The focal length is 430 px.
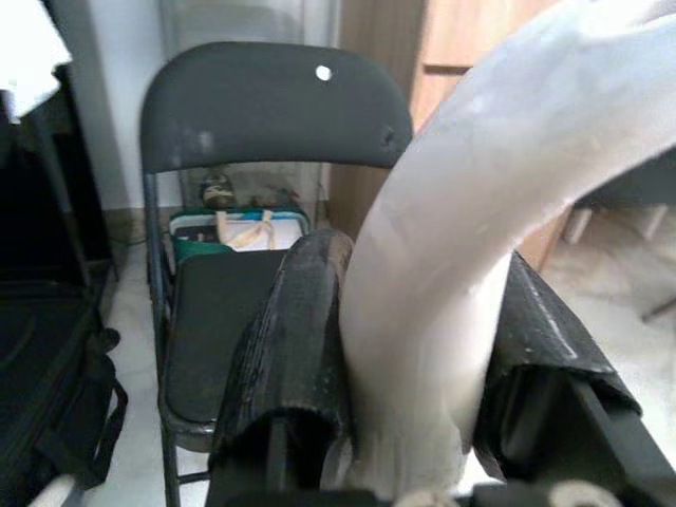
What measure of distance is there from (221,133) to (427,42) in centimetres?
48.3

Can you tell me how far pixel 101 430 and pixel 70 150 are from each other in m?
0.586

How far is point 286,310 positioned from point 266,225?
1069 mm

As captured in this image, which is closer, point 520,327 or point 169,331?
point 520,327

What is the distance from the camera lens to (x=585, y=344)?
0.201ft

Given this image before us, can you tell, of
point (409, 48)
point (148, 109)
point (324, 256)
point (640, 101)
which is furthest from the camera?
point (409, 48)

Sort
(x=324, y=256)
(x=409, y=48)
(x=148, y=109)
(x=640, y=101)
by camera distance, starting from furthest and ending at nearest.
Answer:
(x=409, y=48) → (x=148, y=109) → (x=324, y=256) → (x=640, y=101)

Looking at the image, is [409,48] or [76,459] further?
[409,48]

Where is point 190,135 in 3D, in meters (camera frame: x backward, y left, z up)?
(-0.615, 0.215, 0.158)

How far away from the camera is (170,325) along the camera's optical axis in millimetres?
608

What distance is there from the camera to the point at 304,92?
2.160 ft

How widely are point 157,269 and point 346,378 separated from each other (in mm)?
636

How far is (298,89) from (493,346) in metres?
0.653

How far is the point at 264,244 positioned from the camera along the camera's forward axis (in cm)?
107.0

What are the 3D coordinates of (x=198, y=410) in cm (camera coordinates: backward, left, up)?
(-49.6, 16.5, -19.1)

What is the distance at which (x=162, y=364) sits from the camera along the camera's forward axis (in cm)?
58.0

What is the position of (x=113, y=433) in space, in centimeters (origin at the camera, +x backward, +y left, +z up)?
(-84.3, 44.9, -37.2)

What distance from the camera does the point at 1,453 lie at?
596 mm

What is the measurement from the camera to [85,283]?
93.8 centimetres

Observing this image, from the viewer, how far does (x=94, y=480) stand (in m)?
0.760

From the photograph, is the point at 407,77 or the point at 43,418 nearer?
the point at 43,418

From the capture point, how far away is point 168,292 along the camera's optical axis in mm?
673

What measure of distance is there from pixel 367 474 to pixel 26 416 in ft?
2.596
